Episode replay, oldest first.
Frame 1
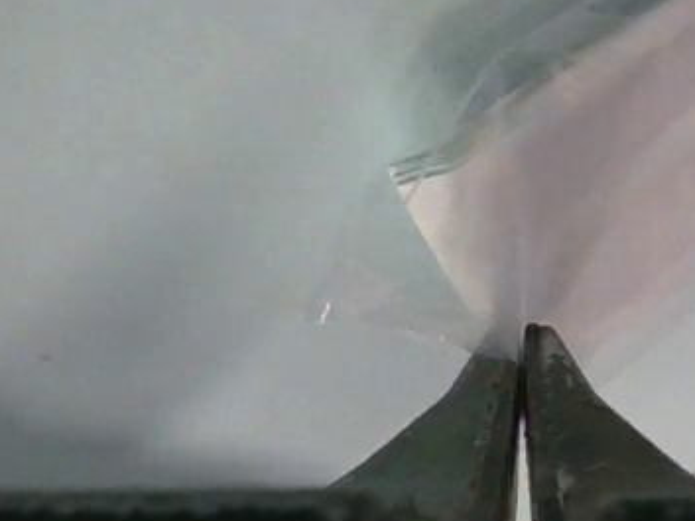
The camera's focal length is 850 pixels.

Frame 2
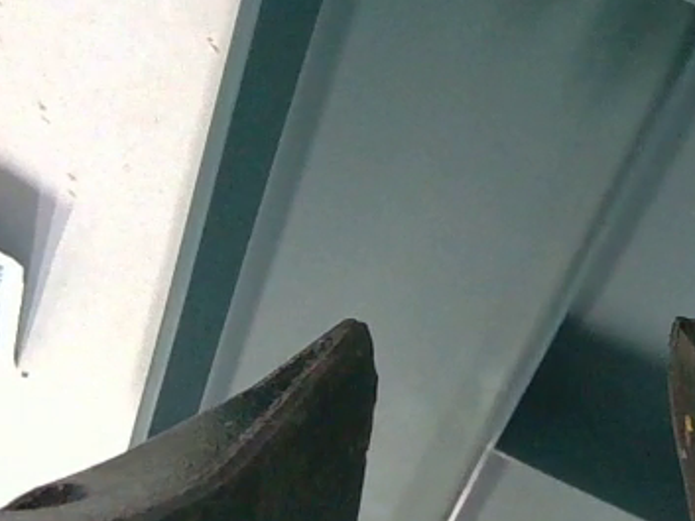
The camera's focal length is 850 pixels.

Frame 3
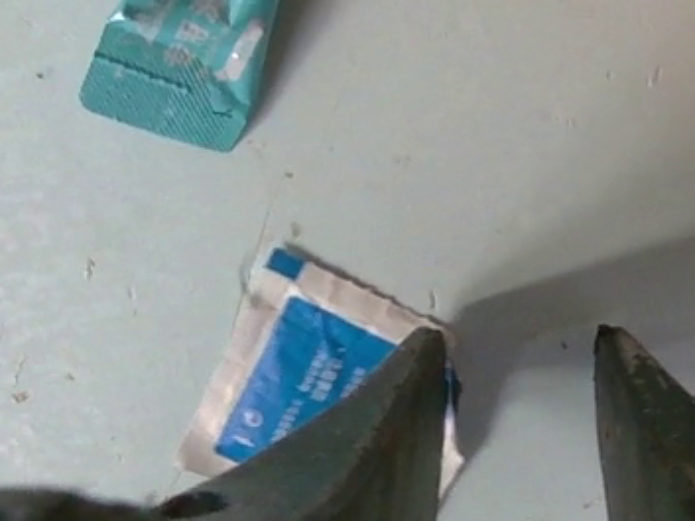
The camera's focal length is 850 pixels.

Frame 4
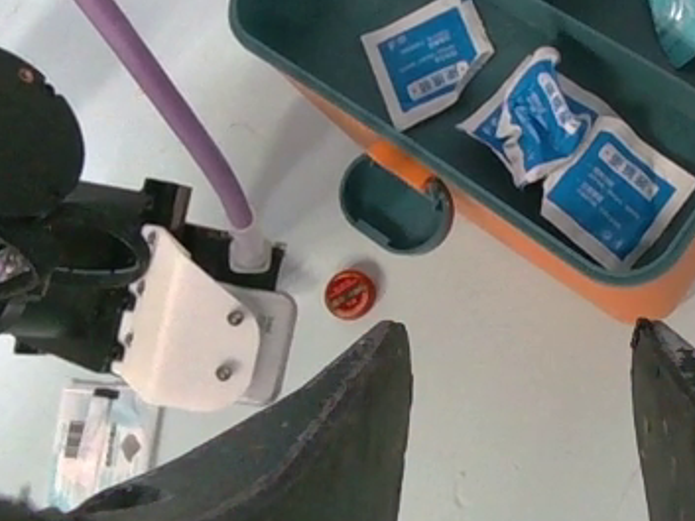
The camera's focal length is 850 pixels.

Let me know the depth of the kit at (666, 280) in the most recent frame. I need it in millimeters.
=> The kit at (666, 280) in the most recent frame sits about 293 mm away.
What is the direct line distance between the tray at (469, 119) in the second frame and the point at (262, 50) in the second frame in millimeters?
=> Looks like 44 mm.
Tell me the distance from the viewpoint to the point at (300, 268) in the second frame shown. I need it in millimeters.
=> About 213 mm.
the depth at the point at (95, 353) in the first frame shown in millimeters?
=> Its depth is about 153 mm.
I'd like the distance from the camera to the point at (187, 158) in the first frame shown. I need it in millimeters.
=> Somewhere near 130 mm.
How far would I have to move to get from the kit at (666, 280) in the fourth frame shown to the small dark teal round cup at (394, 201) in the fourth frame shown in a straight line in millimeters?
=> About 111 mm, straight-line.
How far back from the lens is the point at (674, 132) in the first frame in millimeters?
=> Looks like 151 mm.
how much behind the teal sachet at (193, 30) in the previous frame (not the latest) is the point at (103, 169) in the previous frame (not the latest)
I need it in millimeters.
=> It's 22 mm farther away.
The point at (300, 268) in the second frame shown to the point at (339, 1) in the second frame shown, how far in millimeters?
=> About 66 mm.
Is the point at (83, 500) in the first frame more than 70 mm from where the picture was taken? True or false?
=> False.
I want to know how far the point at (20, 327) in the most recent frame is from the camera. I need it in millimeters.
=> I'd estimate 353 mm.
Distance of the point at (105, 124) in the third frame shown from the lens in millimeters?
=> The point at (105, 124) in the third frame shown sits about 151 mm away.
